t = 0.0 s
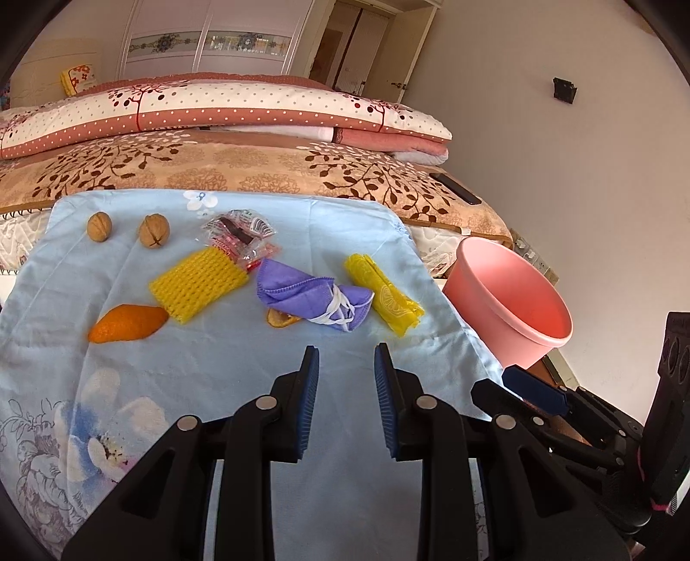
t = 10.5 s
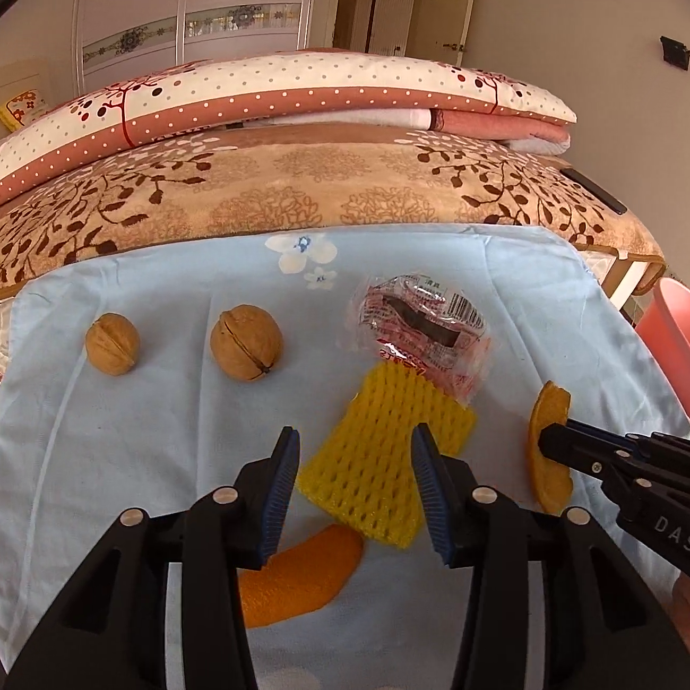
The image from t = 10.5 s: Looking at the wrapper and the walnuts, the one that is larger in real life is the wrapper.
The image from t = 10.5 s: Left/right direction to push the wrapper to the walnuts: left.
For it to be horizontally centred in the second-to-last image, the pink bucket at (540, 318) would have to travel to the left.
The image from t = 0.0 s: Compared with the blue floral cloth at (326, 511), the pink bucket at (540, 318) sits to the right in the photo.
